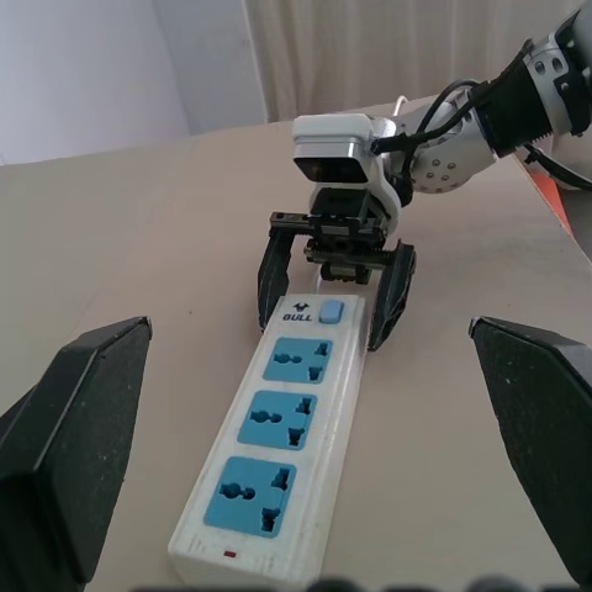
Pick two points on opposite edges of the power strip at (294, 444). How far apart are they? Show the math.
Actual size ≈ 6.1 cm
Edge pixels: (221, 429), (343, 455)
Size in pixels = sqrt((343 - 221)^2 + (455 - 429)^2) = 125 px
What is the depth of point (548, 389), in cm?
7.6
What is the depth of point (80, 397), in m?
0.069
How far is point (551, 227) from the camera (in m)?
0.367
